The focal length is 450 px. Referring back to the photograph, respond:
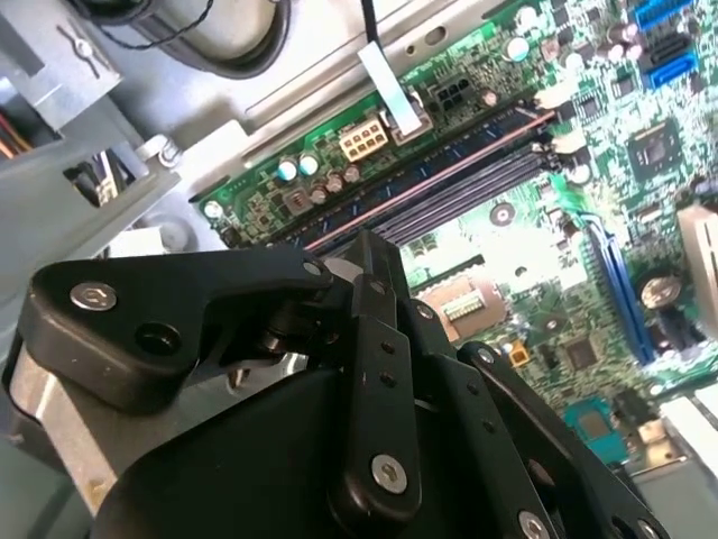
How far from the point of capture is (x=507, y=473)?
72 millimetres

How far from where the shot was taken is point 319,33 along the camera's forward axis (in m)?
0.19

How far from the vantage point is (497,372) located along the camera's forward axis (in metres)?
0.11

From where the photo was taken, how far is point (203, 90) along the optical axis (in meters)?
0.20

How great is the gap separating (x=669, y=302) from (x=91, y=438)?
26.9cm

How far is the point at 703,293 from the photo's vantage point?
8.98 inches

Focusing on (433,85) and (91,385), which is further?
(433,85)

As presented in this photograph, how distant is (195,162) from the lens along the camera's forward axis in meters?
0.21

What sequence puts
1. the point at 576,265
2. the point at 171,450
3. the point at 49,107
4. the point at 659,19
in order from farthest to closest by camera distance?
1. the point at 576,265
2. the point at 659,19
3. the point at 49,107
4. the point at 171,450

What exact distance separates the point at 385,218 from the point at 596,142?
101 mm

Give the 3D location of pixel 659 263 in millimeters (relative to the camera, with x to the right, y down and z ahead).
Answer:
(157, -3, 229)

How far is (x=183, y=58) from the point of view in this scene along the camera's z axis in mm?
185

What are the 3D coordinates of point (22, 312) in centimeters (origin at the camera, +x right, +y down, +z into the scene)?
(-5.0, 0.7, 6.6)

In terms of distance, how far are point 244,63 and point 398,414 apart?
17.2 cm

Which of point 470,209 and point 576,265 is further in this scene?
point 576,265

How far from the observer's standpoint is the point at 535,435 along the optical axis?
9.6 cm

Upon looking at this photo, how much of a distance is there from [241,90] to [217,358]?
0.477 feet

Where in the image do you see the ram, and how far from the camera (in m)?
(449, 163), 0.175 m
